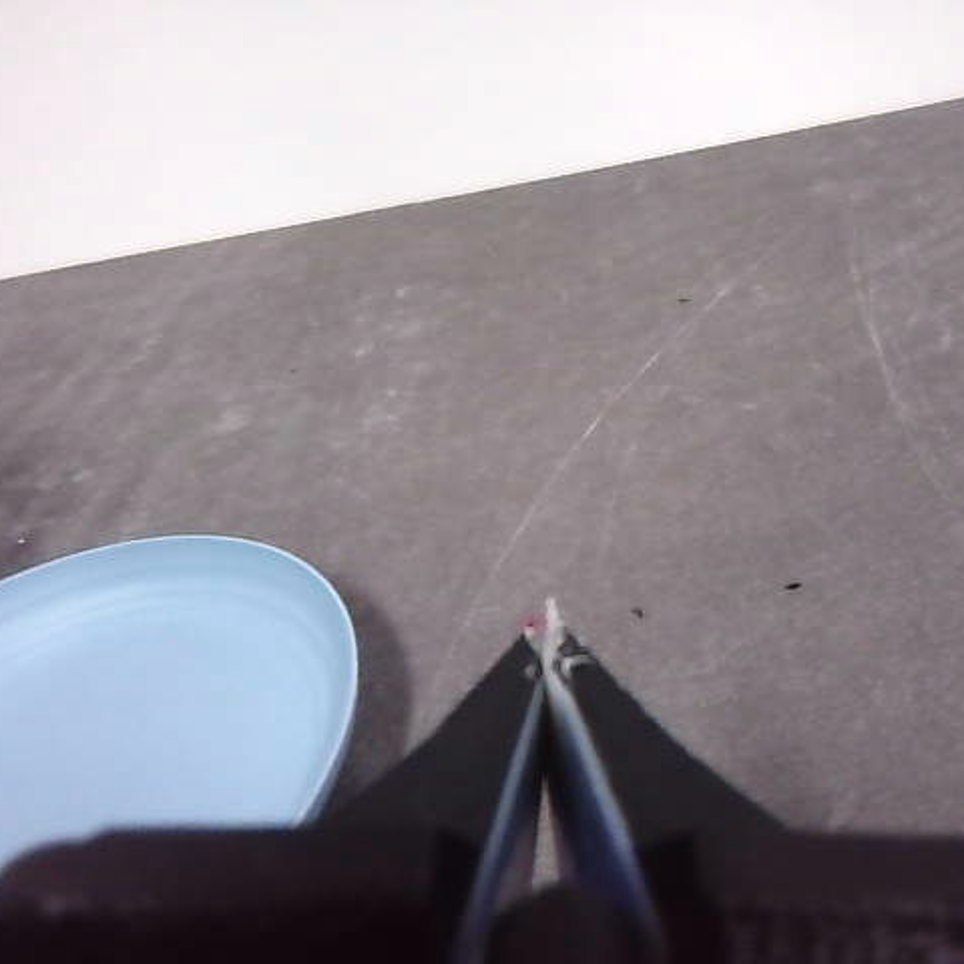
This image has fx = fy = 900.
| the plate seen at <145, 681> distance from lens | 31 cm |
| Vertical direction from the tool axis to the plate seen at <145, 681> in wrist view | down |
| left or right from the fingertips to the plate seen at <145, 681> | left |
